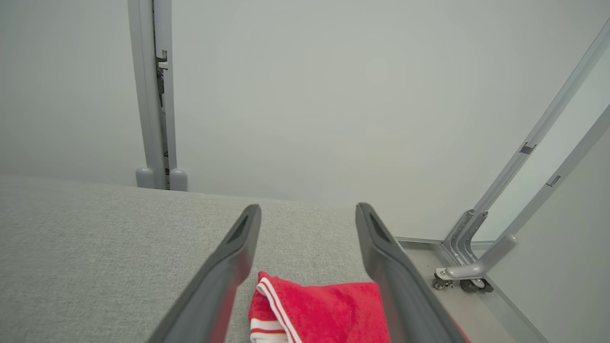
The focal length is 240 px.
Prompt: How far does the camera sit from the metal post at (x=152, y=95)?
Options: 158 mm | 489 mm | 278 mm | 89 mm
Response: 489 mm

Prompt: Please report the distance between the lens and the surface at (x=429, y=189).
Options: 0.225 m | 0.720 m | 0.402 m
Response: 0.720 m

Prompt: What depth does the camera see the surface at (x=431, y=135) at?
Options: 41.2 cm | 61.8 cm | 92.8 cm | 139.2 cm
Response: 61.8 cm

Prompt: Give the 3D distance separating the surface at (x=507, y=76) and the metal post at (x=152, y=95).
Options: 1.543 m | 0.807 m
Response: 0.807 m

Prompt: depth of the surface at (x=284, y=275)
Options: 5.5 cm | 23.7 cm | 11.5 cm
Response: 23.7 cm

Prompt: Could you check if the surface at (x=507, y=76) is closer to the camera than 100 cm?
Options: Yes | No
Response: Yes

